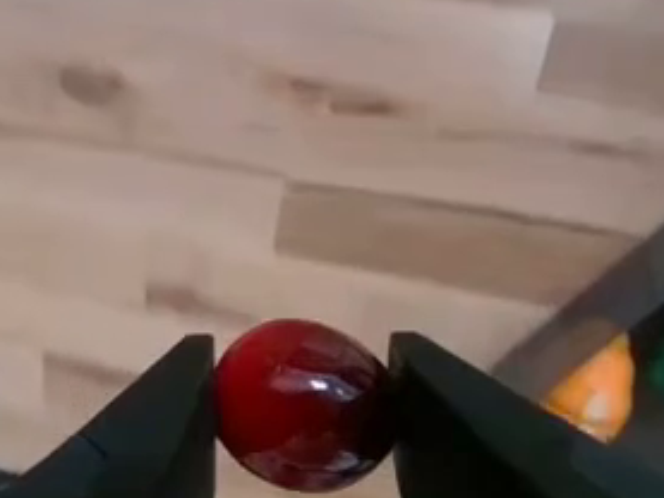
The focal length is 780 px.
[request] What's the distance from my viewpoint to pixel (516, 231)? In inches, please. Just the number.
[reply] 15
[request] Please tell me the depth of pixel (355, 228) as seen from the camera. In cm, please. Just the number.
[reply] 38
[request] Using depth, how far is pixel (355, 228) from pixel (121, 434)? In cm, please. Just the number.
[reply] 31
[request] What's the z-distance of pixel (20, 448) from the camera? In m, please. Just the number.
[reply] 0.45
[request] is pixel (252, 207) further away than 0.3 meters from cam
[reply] yep
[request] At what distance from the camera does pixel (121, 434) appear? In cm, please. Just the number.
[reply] 7
